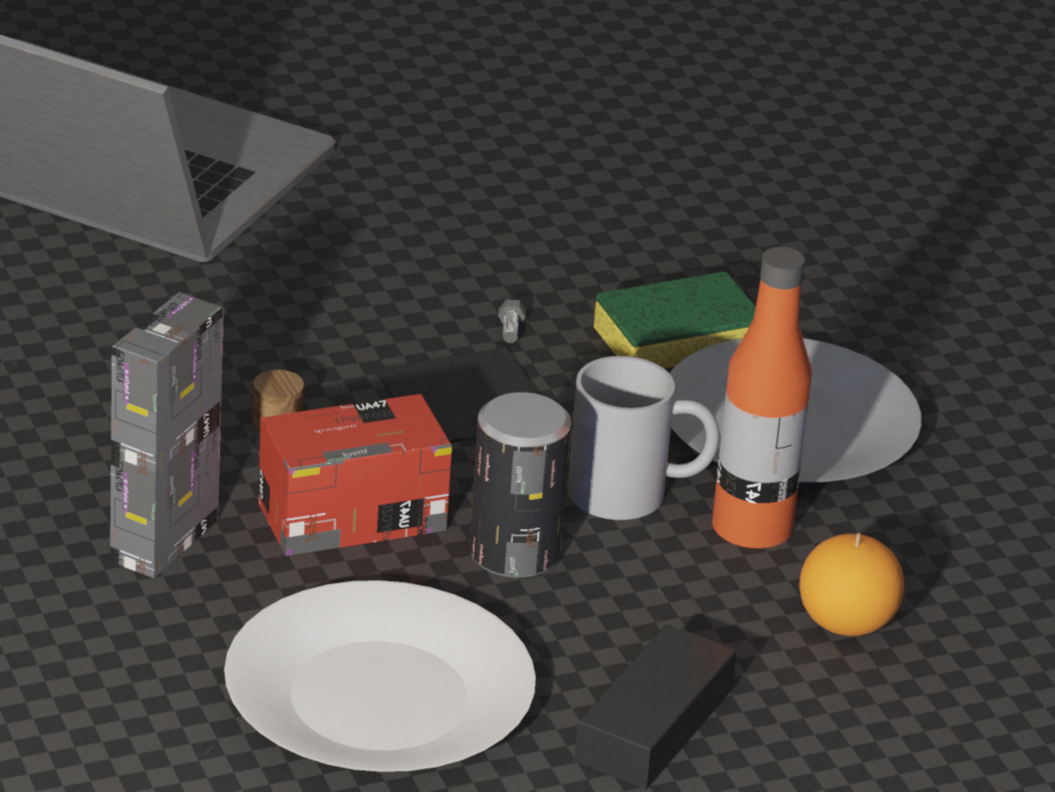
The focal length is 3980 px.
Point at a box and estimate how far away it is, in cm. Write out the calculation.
Pixel: (353, 474)
Edges: (258, 489), (450, 460)
Span in the image = √((450 − 258)² + (489 − 460)²) = 194 px
Real span ≈ 14.4 cm
Distance = focal length × real span ÷ span in the image = 3980 × 14.4 ÷ 194 = 295.4 cm
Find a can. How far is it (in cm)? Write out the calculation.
Pixel: (520, 485)
Edges: (511, 577), (526, 392)
Span in the image = √((526 − 511)² + (577 − 392)²) = 186 px
Real span ≈ 13.4 cm
Distance = focal length × real span ÷ span in the image = 3980 × 13.4 ÷ 186 = 286.7 cm
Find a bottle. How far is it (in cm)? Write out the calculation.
Pixel: (765, 414)
Edges: (727, 392), (808, 402)
Span in the image = √((808 − 727)² + (402 − 392)²) = 82 px
Real span ≈ 5.9 cm
Distance = focal length × real span ÷ span in the image = 3980 × 5.9 ÷ 82 = 286.4 cm
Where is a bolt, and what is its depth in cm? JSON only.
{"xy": [511, 319], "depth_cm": 313.1}
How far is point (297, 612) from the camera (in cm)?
278.9
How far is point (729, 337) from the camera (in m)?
3.12
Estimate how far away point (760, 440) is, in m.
2.87
